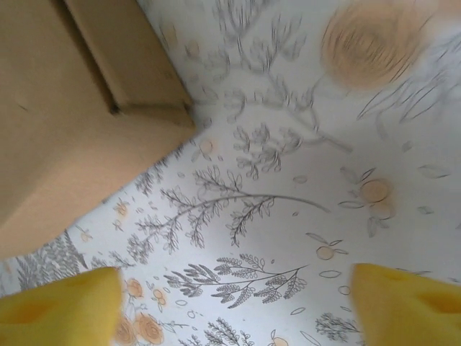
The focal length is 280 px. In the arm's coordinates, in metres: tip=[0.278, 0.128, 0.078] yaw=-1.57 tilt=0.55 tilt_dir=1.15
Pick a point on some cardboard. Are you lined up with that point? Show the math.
Cardboard: at (83, 61)
Going straight down, the gripper lands at: (296, 213)
Error right in the image ≈ -0.081 m
Error up in the image ≈ 0.077 m
Image right, in the arm's axes = (cos(yaw), sin(yaw)) = (cos(-1.57), sin(-1.57)) = (0.001, -1.000)
Image up, in the arm's axes = (-sin(yaw), cos(yaw)) = (1.000, 0.001)
Move = error right * image right + error up * image up = -0.081 * (0.001, -1.000) + 0.077 * (1.000, 0.001) = (0.077, 0.081) m
New position = tip + move = (0.278, 0.128) + (0.077, 0.081) = (0.355, 0.209) m
Length of the move = sqrt(0.077^2 + 0.081^2) = 0.112 m
Lined up (within 0.02 m)? 0.112 >= 0.02, so no
